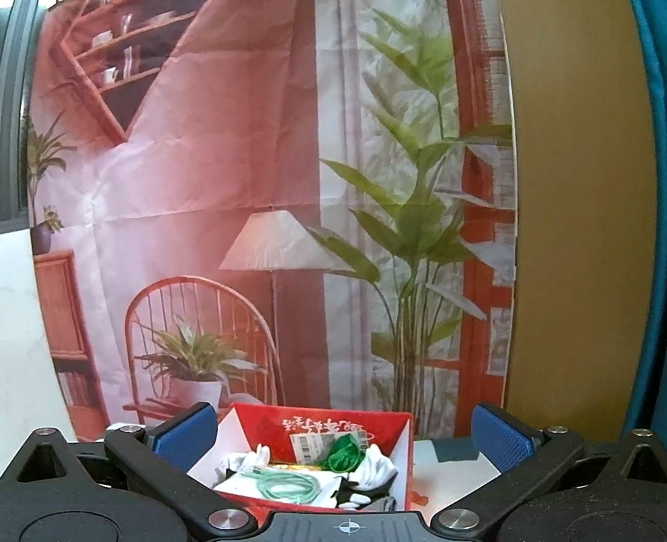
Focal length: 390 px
**Question:** Depth reading at point <532, 313>, in cm? Return JSON.
**Answer:** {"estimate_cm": 71.5}

**Question:** How far from the camera would you say point <201, 214> is, in cm? Return JSON.
**Answer:** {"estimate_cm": 80.3}

**Question:** What is the depth separation between point <428, 442> and point <290, 302>, the farther of the two, in cm? Return JSON.
**Answer:** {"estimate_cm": 10.9}

**Question:** what's the gap in depth from point <262, 420> to point <118, 296>
Measure in cm. Return JSON.
**Answer:** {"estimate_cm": 24.7}

**Question:** Let me know the depth of point <274, 127>. Measure in cm. Return JSON.
**Answer:** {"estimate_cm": 75.2}

